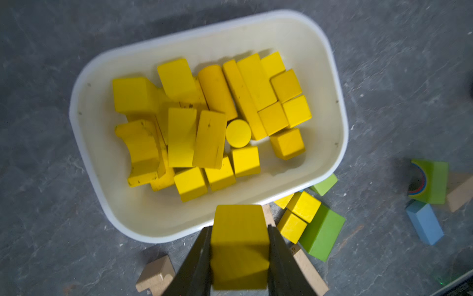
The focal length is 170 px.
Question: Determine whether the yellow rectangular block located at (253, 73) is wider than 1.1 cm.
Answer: Yes

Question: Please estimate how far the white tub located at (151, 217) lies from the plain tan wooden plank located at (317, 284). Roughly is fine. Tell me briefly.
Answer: The distance is about 24 cm.

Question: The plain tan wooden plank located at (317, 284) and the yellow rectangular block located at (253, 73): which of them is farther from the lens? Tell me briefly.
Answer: The plain tan wooden plank is the farther one.

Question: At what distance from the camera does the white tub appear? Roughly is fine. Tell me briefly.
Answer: Maybe 17 cm.

